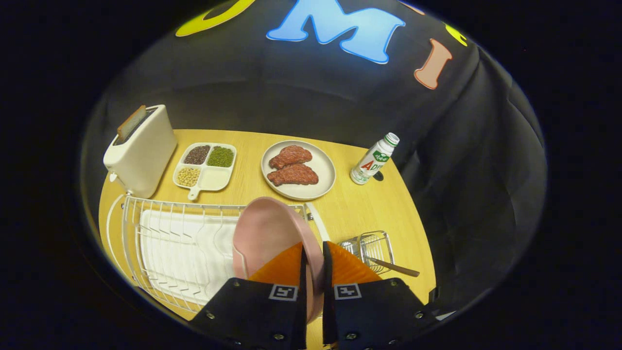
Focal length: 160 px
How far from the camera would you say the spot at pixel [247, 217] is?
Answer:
approximately 20.5 cm
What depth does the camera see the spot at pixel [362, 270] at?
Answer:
approximately 8.7 cm
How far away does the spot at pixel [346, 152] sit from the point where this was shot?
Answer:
approximately 58.4 cm
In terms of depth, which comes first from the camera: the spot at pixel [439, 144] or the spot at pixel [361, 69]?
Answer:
the spot at pixel [361, 69]
